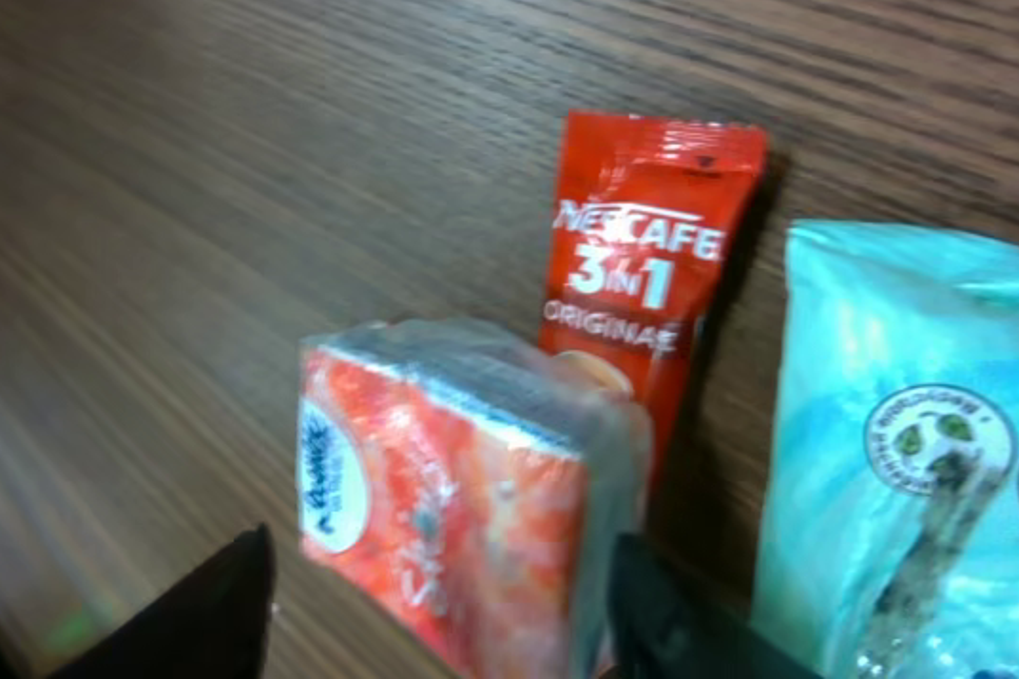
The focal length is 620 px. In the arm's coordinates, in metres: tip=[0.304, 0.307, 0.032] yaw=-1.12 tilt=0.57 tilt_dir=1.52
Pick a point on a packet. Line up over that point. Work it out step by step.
Packet: at (660, 174)
Going straight down, the gripper lands at: (463, 539)
Gap right in the picture ≈ 0.023 m
Gap up in the picture ≈ 0.060 m
Picture right, in the arm's axes = (cos(yaw), sin(yaw)) = (cos(-1.12), sin(-1.12)) = (0.436, -0.900)
Picture up, in the arm's axes = (-sin(yaw), cos(yaw)) = (0.900, 0.436)
Move = gap right × picture right + gap up × picture up = 0.023 × (0.436, -0.900) + 0.060 × (0.900, 0.436) = (0.064, 0.005) m
Goal = tip + move = (0.304, 0.307) + (0.064, 0.005) = (0.368, 0.312) m
Length of the move = √(0.064² + 0.005²) = 0.064 m
Lined up before moving (within 0.02 m)? 0.064 ≥ 0.02, so no
